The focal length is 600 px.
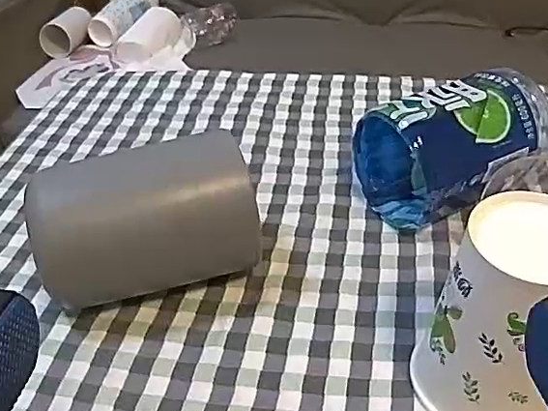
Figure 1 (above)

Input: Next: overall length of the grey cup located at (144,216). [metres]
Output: 0.103
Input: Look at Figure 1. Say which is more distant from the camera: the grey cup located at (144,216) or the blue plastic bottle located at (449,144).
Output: blue plastic bottle
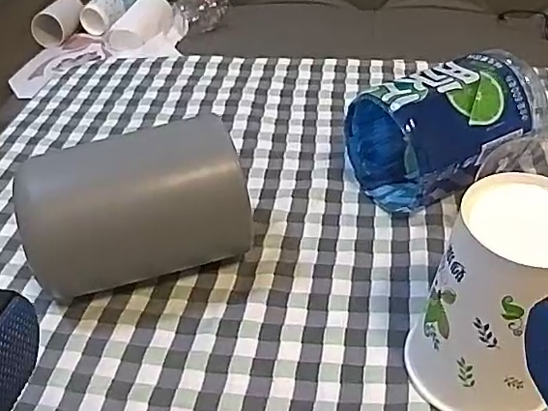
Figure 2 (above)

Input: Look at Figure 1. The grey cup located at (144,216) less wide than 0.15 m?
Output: Yes
